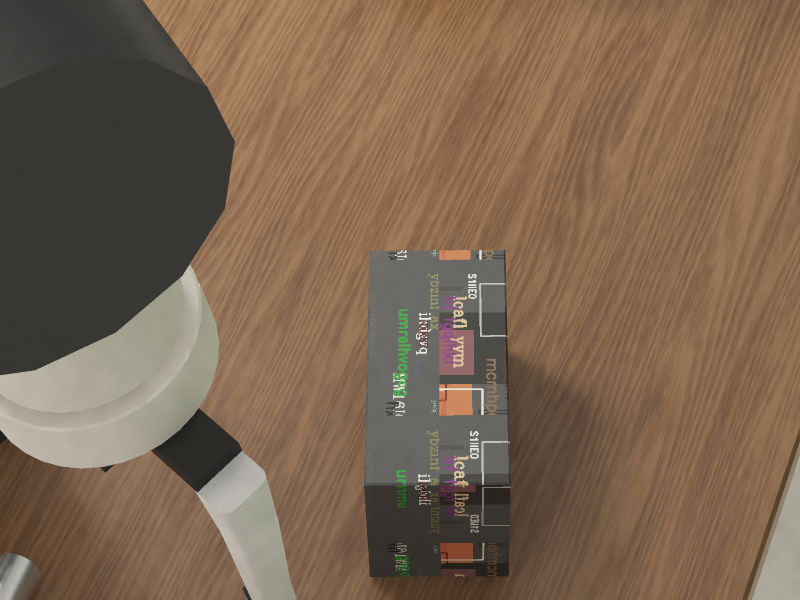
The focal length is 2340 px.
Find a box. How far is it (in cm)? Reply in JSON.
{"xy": [437, 414], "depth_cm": 98.7}
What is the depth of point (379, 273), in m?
1.035
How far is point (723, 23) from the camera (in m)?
1.228
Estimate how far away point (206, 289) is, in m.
1.126
